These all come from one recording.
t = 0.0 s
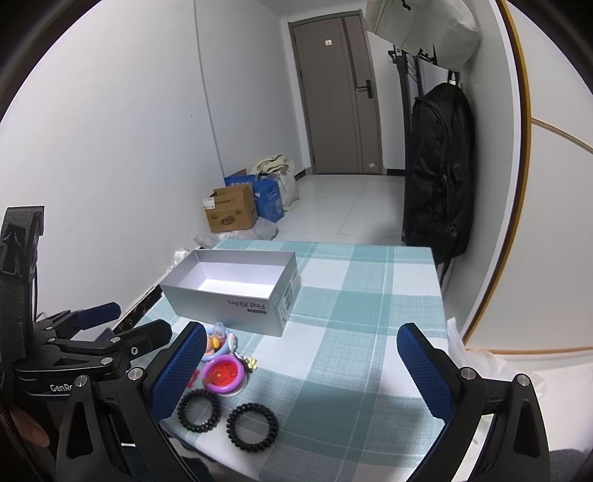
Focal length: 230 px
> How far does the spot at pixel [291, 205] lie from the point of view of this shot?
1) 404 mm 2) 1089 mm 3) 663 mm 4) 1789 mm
4) 1789 mm
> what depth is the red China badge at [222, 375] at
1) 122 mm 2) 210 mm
2) 210 mm
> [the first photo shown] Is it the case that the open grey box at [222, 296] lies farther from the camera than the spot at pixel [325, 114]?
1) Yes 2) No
2) No
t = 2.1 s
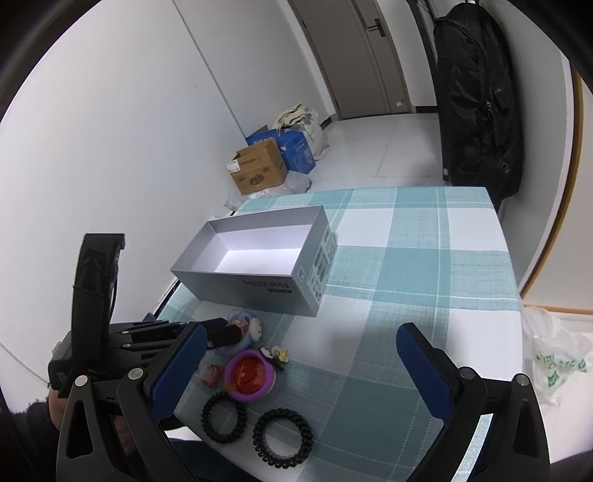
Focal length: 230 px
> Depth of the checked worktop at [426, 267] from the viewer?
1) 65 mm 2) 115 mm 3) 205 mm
3) 205 mm
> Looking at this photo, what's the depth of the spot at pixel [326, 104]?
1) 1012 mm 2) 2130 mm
2) 2130 mm
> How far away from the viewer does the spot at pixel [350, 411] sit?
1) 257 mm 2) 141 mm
2) 141 mm
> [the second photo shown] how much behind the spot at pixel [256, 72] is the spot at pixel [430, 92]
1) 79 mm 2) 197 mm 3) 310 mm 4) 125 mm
3) 310 mm
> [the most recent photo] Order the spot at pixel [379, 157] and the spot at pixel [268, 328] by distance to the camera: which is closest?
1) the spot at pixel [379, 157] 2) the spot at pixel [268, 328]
2) the spot at pixel [268, 328]
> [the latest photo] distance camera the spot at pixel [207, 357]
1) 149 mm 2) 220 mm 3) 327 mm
2) 220 mm
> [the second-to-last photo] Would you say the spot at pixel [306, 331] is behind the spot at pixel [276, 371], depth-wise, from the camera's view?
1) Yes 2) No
1) Yes
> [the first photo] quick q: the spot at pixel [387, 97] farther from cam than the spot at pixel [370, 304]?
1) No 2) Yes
2) Yes
